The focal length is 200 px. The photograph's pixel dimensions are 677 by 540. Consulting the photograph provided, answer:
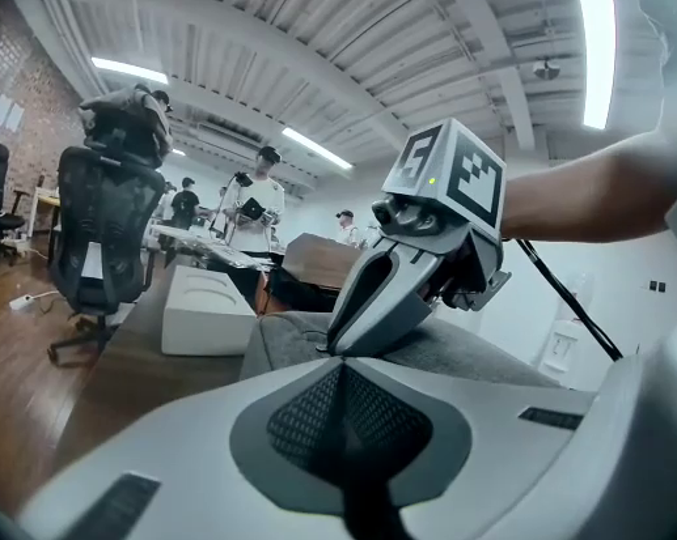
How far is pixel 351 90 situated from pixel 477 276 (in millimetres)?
2663

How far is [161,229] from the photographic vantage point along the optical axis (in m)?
1.61

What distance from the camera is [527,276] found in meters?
1.62

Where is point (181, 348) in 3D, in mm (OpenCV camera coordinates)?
(-201, 103, 209)

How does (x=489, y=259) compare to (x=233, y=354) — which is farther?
(x=233, y=354)

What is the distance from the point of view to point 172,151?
329.3cm

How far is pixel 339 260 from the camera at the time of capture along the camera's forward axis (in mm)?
513

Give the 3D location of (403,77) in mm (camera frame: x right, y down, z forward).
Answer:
(714, -2128, 1556)

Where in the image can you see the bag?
(507, 364)

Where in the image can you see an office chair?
(108, 241)

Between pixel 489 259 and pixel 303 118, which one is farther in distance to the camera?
pixel 303 118

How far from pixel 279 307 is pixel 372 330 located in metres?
0.34

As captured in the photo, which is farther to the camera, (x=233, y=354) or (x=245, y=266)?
(x=245, y=266)

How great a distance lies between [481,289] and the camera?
12.8cm

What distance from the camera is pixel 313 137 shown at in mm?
3230

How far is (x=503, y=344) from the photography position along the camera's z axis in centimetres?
172.5

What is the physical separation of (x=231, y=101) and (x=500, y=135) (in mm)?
4082

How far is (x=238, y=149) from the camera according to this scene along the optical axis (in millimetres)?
3431

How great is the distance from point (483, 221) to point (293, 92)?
3.25m
